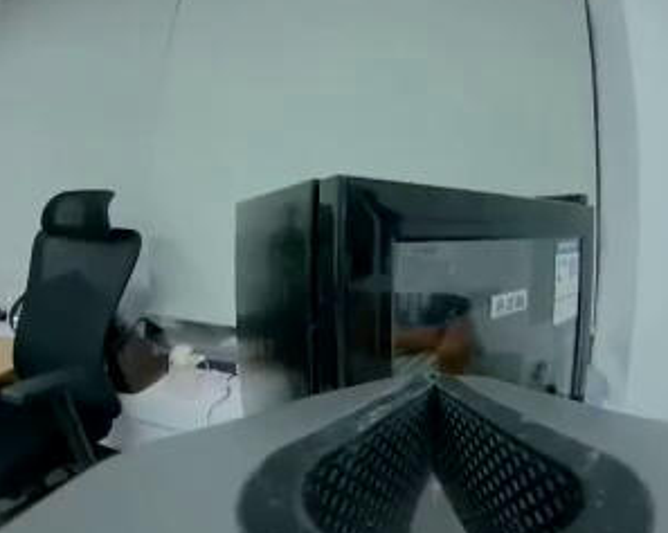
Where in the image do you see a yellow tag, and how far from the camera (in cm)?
I'd need a view that shows the yellow tag, and this one doesn't.
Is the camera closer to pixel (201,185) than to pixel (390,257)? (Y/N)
N.
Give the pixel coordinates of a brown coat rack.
I don't see the brown coat rack anywhere in the frame.
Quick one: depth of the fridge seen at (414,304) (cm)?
The depth is 24.7 centimeters.
